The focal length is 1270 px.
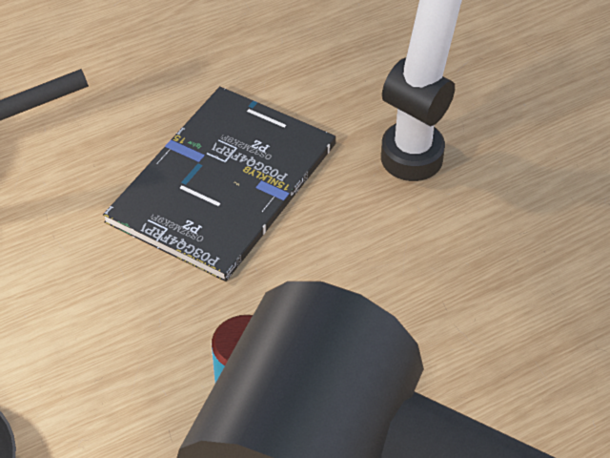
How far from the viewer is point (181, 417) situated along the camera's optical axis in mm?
1313

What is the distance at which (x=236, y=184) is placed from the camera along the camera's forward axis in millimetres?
1499

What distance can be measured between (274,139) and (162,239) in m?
0.20

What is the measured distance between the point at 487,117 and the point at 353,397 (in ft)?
3.38

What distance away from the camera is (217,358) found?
121.7 cm

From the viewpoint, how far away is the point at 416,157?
1499mm

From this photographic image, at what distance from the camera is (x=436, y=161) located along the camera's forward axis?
1505 millimetres

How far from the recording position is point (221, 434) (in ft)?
1.93

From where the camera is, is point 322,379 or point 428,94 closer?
point 322,379

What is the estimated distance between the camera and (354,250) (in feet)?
4.77

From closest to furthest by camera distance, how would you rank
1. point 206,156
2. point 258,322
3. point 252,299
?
point 258,322, point 252,299, point 206,156

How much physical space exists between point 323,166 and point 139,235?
24.1 centimetres

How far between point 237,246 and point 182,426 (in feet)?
0.76

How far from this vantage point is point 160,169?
4.967 ft

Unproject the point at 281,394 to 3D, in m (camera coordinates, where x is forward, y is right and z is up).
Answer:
(0.598, -0.011, -0.078)

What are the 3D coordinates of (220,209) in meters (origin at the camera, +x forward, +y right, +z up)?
(1.474, -0.098, 0.023)

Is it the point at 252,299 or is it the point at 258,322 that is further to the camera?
the point at 252,299
